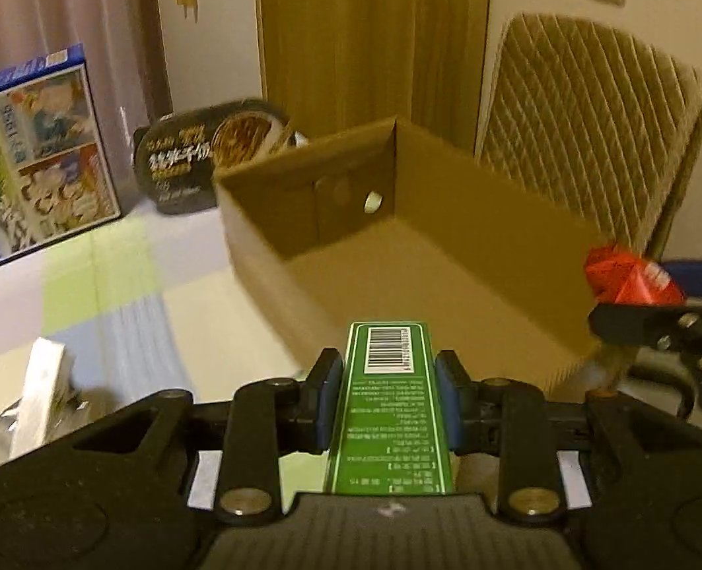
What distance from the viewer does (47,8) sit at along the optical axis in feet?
3.382

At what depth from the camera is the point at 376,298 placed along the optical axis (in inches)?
19.74

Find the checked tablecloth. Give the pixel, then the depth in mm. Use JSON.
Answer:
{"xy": [90, 297], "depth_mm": 508}

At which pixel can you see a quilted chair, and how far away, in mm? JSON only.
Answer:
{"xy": [592, 138], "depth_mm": 731}

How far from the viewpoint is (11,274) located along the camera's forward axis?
53.5 centimetres

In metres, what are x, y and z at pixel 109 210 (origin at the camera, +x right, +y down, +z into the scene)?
(-0.326, -0.094, 0.606)

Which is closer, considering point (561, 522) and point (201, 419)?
point (561, 522)

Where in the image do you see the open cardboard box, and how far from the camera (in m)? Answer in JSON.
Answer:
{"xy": [440, 244], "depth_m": 0.533}

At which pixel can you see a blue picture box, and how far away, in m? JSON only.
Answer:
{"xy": [4, 165], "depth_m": 0.483}

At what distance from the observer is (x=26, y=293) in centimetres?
51.0

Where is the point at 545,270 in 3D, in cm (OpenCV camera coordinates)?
(16.7, -1.1, 40.6)

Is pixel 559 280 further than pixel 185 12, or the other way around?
pixel 185 12

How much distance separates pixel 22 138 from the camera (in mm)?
479

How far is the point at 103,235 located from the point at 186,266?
0.153 m

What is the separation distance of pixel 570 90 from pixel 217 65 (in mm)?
651

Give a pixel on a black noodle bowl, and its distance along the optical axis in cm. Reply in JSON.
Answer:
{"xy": [216, 152], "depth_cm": 60.4}

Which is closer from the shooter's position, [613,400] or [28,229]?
[613,400]

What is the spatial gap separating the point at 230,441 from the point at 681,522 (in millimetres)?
70

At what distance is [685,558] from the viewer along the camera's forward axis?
0.143 feet

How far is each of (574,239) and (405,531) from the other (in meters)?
0.354

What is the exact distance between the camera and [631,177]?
0.692 metres

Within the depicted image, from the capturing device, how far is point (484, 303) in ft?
1.589

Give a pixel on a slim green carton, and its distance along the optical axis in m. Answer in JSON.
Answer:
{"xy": [391, 409], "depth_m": 0.117}
